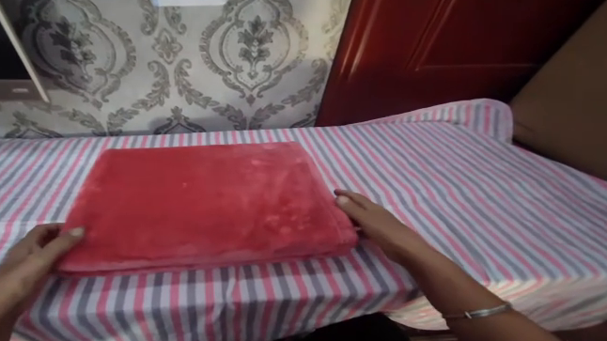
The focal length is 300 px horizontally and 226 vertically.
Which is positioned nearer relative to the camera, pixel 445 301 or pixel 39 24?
pixel 445 301

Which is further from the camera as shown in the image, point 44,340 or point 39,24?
point 39,24

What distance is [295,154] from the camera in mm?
522

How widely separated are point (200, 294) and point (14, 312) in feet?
0.614

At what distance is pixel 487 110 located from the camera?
0.939 m

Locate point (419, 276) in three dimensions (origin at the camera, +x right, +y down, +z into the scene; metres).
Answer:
(0.119, 0.150, 0.346)

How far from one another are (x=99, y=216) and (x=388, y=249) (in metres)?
0.353

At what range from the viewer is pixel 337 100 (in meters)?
0.778

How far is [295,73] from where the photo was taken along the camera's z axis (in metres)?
0.731

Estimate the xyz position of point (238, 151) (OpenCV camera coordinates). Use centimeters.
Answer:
(-11.5, -4.4, 52.0)

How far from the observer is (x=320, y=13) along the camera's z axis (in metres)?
0.651

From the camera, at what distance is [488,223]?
56.7 cm

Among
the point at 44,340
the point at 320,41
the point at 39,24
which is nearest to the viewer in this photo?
the point at 44,340

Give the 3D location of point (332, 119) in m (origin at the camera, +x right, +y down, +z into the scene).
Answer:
(0.060, -0.161, 0.810)

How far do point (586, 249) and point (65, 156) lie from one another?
92.1 centimetres

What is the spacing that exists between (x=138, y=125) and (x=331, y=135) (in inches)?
18.50

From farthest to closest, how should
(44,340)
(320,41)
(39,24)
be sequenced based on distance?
(320,41), (39,24), (44,340)

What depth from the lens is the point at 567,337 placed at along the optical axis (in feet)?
4.075

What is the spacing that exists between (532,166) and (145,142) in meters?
1.966

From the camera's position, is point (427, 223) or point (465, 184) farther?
point (465, 184)

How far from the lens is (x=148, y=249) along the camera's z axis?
30.2 centimetres

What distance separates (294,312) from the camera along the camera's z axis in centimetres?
38.4

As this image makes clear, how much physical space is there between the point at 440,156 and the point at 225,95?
505mm
